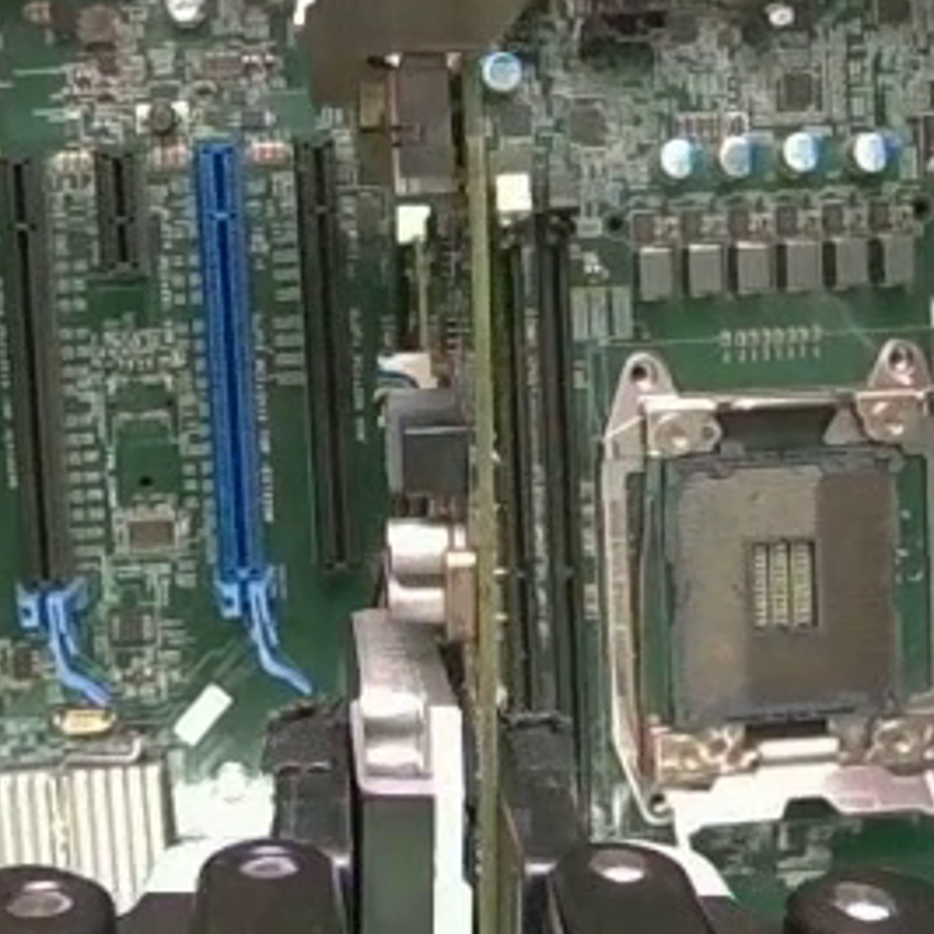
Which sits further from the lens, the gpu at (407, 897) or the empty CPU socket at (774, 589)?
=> The empty CPU socket.
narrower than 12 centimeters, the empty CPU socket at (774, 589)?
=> Yes.
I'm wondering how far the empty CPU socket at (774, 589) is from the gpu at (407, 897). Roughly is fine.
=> Around 8 inches.
